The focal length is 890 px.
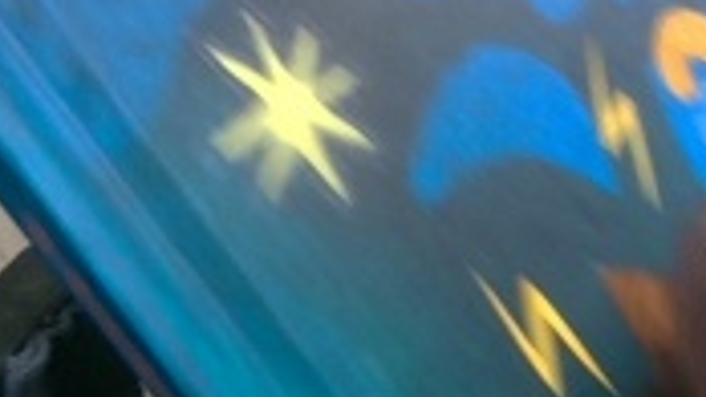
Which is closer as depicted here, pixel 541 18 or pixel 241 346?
pixel 241 346

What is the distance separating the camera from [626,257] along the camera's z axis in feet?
0.312

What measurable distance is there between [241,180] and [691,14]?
0.094 meters

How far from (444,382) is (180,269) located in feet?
0.097

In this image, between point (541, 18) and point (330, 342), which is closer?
point (330, 342)

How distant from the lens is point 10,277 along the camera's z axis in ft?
0.262

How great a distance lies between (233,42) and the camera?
7.6 cm

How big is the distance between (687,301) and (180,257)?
0.058 m

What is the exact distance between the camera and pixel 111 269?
65mm

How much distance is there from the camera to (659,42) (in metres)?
0.127

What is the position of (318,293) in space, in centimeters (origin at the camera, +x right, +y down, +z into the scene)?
(-0.3, 0.9, 8.2)

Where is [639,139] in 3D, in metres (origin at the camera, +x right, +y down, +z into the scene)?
(0.034, -0.007, 0.107)

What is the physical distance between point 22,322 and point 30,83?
0.020m

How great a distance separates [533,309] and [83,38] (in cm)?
5.2

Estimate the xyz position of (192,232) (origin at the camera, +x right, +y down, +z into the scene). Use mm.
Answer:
(-14, 3, 76)

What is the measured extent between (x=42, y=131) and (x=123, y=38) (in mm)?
11

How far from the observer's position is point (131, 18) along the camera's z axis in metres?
0.076

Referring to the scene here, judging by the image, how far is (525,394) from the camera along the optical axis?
0.094 meters

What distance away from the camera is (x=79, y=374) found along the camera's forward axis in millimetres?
76

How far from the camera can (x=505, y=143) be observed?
0.293ft
